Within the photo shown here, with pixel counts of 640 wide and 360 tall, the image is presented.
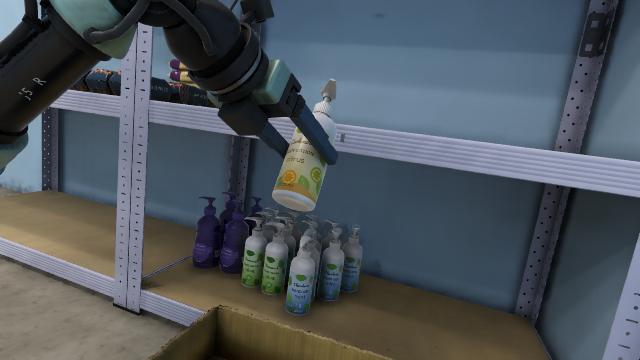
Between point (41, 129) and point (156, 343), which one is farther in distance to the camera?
point (41, 129)

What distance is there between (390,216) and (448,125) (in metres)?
0.296

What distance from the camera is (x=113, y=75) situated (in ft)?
2.341

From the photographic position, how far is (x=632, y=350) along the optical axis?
437 millimetres

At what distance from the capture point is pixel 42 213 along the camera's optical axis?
1.109 m

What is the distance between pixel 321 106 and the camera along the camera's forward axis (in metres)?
0.433

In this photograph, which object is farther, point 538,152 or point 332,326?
point 332,326

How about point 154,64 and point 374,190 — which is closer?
point 374,190

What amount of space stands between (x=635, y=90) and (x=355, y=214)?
658 millimetres

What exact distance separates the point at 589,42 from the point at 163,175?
1.308 meters

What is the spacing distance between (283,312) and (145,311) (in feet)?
1.071

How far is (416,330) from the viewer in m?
0.716

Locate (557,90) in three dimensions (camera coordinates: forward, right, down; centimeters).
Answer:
(78.1, 56.7, -21.4)

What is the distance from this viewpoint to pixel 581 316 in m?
0.614

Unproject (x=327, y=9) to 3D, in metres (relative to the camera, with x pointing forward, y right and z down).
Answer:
(0.943, 0.022, -0.491)

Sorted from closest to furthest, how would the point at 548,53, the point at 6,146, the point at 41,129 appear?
the point at 6,146 < the point at 548,53 < the point at 41,129

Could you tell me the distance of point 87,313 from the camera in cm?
72.4

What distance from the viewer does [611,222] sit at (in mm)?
574

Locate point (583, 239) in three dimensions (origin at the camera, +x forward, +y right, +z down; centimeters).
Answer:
(66.0, 53.1, 12.0)

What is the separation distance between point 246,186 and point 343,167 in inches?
13.52

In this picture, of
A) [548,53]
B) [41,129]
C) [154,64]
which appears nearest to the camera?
[548,53]

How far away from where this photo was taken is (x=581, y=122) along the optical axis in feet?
2.451

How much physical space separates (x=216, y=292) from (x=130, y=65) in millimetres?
526
